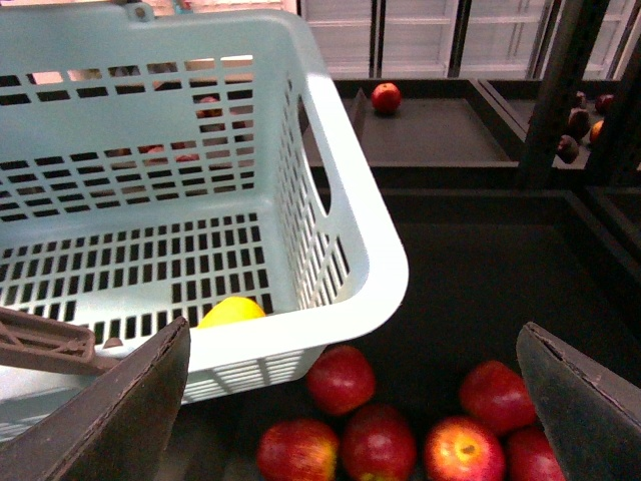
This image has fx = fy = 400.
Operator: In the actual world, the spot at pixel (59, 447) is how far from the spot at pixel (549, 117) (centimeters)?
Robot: About 80.2 centimetres
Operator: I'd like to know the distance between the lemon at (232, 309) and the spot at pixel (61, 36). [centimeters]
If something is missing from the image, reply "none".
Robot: About 24.4 centimetres
